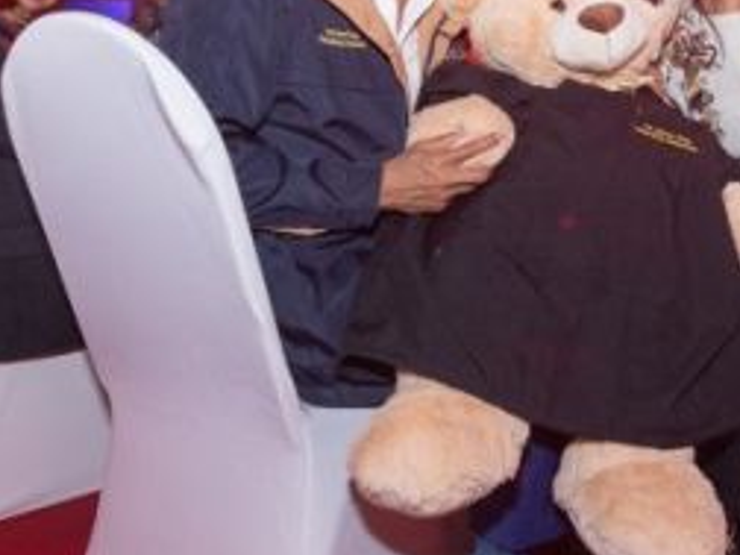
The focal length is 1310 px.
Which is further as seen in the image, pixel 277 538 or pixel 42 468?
pixel 42 468

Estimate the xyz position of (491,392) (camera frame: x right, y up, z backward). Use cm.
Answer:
(17, -15, -178)

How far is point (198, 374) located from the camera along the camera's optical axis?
6.12 feet

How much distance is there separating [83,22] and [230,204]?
0.29 m

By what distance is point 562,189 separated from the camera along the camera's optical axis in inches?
71.5

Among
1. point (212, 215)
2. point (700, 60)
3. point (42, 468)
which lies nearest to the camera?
point (212, 215)

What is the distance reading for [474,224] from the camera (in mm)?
1825

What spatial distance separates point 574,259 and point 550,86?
0.99 ft

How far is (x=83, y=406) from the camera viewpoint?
9.78ft

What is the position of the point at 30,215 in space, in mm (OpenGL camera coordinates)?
(-677, 128, -2735)

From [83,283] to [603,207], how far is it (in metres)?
0.74

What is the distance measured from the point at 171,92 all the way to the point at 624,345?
2.25 feet

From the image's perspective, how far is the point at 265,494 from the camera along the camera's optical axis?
188 cm

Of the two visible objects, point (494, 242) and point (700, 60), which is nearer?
point (494, 242)

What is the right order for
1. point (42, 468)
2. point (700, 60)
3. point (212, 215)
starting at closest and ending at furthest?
point (212, 215) → point (700, 60) → point (42, 468)

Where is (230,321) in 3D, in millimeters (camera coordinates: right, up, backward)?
(-180, -56, -1760)

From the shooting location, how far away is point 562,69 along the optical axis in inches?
75.8

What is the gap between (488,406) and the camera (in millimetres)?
1790

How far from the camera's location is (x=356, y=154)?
1931 millimetres

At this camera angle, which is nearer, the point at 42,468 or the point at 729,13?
the point at 729,13

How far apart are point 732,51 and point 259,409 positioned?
976 mm

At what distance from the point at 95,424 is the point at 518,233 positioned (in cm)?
150

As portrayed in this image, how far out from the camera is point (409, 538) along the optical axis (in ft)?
6.84
